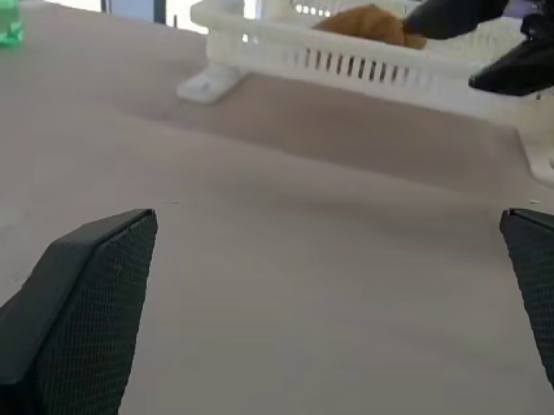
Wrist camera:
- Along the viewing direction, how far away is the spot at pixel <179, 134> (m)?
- approximately 0.447 m
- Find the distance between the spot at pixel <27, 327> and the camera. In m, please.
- approximately 0.063 m
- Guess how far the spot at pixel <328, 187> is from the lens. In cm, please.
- approximately 39.4 cm
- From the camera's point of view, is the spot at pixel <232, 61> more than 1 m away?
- no
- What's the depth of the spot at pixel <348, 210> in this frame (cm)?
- approximately 36.6 cm
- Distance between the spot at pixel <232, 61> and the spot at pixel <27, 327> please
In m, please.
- approximately 0.413 m
